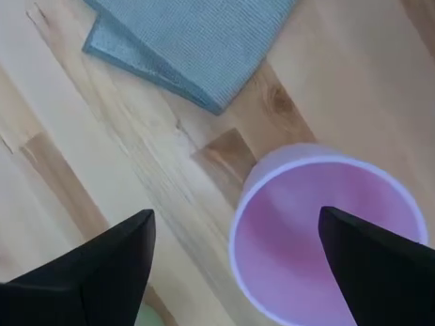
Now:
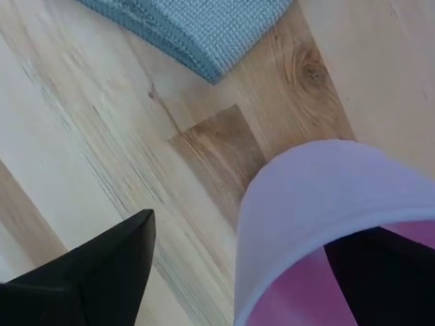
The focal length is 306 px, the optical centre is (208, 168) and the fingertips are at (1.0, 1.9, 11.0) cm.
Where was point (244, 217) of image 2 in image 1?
[241, 202]
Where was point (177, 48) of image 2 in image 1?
[192, 95]
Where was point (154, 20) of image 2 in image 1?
[177, 79]
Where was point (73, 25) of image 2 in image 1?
[127, 87]
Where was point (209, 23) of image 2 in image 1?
[210, 78]
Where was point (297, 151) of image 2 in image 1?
[276, 153]
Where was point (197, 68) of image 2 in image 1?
[206, 106]
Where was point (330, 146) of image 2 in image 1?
[297, 146]
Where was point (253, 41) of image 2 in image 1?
[239, 86]
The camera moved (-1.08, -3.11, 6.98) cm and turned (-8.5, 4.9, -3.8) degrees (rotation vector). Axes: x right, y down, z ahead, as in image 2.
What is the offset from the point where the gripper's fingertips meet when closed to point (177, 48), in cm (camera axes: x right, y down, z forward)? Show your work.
In image 1: (192, 95)
Lens distortion: small
With the camera's turn undone = (192, 95) rotated by (8.5, -4.9, 3.8) degrees = (171, 42)
Shift in x = 171 - 177 = -6 px, too small to triangulate
Depth by eye ≈ 13.9 cm
Right of the camera = (x - centre x) * depth / focal length = (177 - 208) * 13.9 / 306 = -1.4 cm
Down from the camera = (y - centre y) * depth / focal length = (48 - 168) * 13.9 / 306 = -5.5 cm
Offset = (right, down, depth) - fingertips = (-1.4, -5.5, 13.9) - (1.0, 1.9, 11.0) = (-2.4, -7.4, 2.9) cm
If I closed now, would that point be between the fingertips? no
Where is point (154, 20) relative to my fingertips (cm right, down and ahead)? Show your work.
In image 1: (177, 79)
Lens distortion: small
With the camera's turn undone = (177, 79) rotated by (8.5, -4.9, 3.8) degrees = (156, 23)
Shift in y = 23 - 20 = 3 px, too small to triangulate
Depth by eye ≈ 13.1 cm
Right of the camera = (x - centre x) * depth / focal length = (154 - 208) * 13.1 / 306 = -2.3 cm
Down from the camera = (y - centre y) * depth / focal length = (20 - 168) * 13.1 / 306 = -6.3 cm
Offset = (right, down, depth) - fingertips = (-2.3, -6.3, 13.1) - (1.0, 1.9, 11.0) = (-3.3, -8.2, 2.1) cm
If I closed now, would that point be between the fingertips? no
